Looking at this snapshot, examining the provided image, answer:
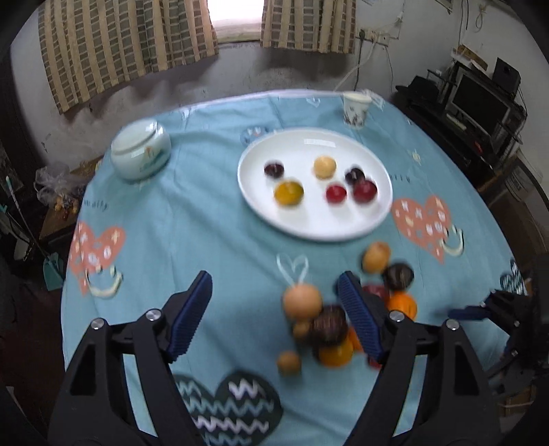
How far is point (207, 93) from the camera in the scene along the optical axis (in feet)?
2.921

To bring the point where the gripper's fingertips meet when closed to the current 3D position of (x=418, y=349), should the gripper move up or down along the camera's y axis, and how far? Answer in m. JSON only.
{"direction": "down", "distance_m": 0.017}

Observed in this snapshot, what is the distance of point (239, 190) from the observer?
1.115ft

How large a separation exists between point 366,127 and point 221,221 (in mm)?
431

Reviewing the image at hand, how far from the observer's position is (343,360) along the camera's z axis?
175mm

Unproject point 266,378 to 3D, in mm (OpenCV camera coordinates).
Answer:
(-8, 177, 182)

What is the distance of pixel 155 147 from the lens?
0.332 meters

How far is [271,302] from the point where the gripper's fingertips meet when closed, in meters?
0.126

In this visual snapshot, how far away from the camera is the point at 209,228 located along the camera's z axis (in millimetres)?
293

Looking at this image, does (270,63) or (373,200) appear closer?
(373,200)

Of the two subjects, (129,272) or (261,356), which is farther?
(129,272)

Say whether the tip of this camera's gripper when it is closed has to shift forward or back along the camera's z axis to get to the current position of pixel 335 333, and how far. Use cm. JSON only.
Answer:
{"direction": "forward", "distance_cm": 4.3}

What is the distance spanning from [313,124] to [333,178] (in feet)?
0.601

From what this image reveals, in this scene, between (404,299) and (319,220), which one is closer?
(404,299)

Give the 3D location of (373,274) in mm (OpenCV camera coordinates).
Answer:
(134, 77, 256)

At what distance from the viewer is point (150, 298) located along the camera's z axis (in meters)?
0.228

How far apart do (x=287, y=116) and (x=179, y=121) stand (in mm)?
281

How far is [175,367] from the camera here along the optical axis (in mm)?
180

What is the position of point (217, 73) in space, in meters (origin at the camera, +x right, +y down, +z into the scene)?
(-0.273, -0.693, 0.819)

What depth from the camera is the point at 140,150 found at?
12.30 inches

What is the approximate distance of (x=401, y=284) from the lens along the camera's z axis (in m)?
0.228

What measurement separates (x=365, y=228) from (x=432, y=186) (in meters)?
0.243

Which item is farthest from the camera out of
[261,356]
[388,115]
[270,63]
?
[270,63]

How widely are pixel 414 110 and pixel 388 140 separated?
2.873ft

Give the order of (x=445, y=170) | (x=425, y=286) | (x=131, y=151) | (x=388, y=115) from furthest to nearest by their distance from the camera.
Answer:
(x=388, y=115)
(x=445, y=170)
(x=131, y=151)
(x=425, y=286)

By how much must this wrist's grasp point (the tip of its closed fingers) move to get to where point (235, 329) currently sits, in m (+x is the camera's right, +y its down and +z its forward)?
(-0.045, 0.094, 0.085)

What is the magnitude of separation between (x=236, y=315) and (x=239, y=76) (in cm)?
103.9
